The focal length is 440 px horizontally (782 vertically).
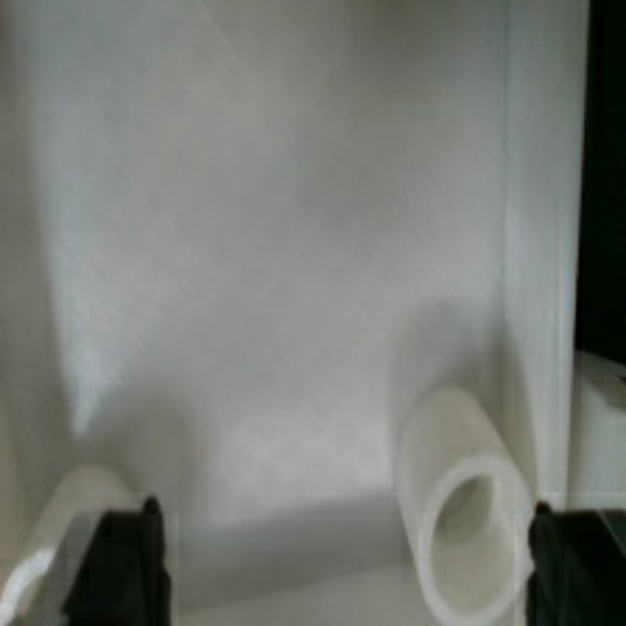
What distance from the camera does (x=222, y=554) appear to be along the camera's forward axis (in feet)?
0.484

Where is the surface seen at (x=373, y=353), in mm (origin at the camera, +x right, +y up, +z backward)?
(18, -8, -141)

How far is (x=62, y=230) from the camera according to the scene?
4.99 inches

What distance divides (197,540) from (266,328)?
0.047 m

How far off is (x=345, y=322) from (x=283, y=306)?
0.064 feet

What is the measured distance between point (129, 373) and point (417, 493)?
9.0cm

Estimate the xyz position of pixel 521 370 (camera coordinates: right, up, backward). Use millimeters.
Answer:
(65, -11, -142)

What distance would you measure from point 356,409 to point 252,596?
0.167ft

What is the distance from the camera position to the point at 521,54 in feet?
0.415

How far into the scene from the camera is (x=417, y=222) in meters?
0.134

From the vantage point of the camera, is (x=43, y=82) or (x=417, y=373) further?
(x=417, y=373)

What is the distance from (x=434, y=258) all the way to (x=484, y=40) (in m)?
0.038

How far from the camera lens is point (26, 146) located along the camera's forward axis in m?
0.122

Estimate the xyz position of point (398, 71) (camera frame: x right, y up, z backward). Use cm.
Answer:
(2.3, 3.8, -12.6)

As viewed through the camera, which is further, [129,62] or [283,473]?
[283,473]

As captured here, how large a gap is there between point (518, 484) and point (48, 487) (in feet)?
0.482

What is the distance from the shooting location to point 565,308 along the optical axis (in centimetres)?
13.3

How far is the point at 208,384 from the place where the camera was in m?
0.138

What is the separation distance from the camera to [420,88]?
0.127 metres

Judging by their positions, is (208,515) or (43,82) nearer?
(43,82)

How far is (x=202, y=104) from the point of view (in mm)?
124
